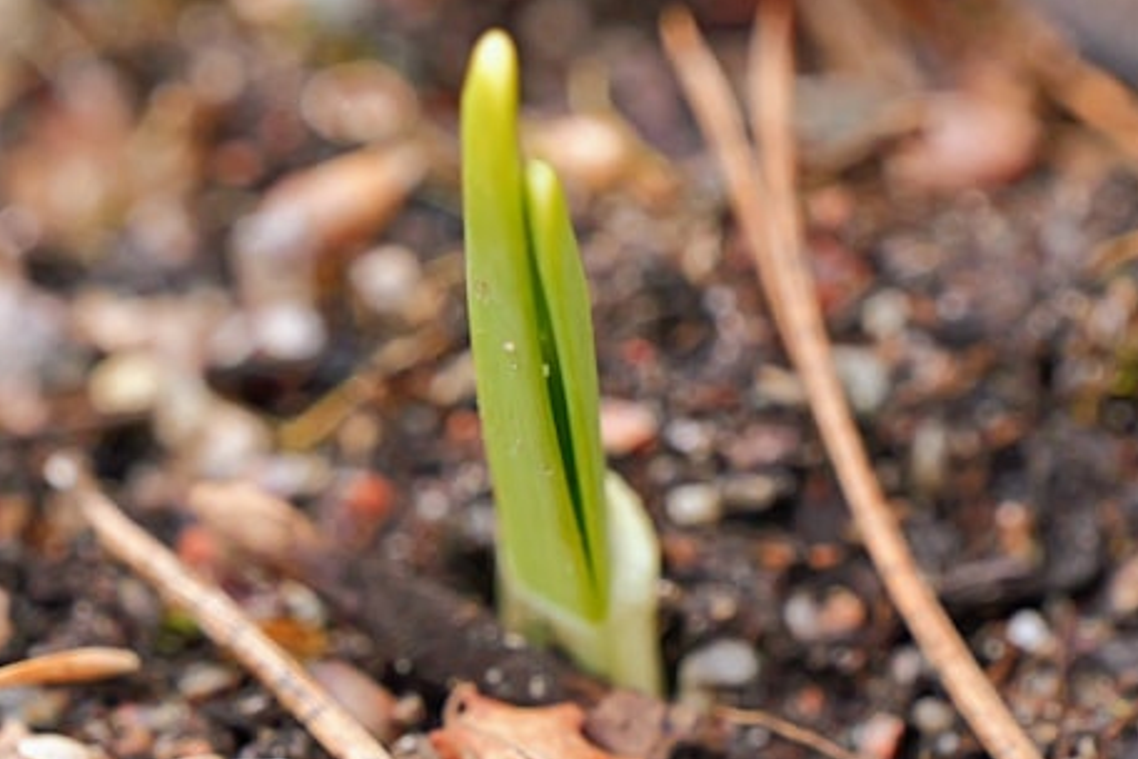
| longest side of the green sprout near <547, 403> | 0.03 m |
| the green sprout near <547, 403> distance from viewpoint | 0.16 m |
